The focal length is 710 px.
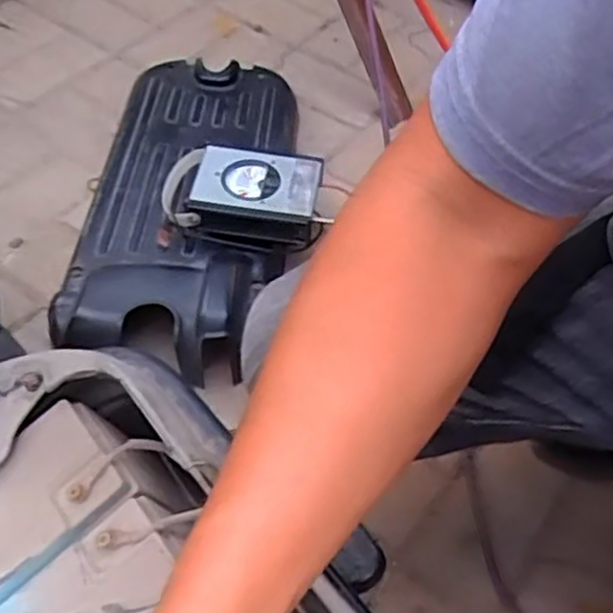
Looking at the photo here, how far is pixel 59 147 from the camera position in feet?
3.237

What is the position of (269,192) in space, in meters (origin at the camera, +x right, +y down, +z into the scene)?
(-0.041, -0.130, 0.817)

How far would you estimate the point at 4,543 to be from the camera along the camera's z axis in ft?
1.294

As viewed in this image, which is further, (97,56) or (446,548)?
(97,56)

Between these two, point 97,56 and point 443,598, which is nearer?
point 443,598

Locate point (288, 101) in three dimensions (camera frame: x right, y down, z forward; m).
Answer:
(-0.024, -0.300, 1.045)

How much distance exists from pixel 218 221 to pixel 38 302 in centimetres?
23.3

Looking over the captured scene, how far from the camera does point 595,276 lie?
0.422 meters

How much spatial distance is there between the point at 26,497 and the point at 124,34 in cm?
88.0

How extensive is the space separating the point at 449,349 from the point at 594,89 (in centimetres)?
11.4

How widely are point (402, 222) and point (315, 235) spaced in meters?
0.544

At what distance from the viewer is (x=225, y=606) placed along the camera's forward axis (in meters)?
0.270

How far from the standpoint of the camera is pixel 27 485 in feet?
1.339

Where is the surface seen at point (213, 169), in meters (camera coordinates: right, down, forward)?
(-0.106, -0.158, 0.832)

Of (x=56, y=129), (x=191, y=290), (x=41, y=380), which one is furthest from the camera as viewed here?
(x=56, y=129)

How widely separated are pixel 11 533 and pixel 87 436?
6.2cm

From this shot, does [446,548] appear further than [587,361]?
Yes

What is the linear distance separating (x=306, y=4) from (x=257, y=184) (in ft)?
1.781

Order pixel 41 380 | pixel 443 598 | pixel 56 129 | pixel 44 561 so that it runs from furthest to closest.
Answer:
1. pixel 56 129
2. pixel 443 598
3. pixel 41 380
4. pixel 44 561

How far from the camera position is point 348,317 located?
28.0 cm

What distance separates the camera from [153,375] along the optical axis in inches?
17.74

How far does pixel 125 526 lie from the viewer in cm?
38.4

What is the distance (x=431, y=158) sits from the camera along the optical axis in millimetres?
281
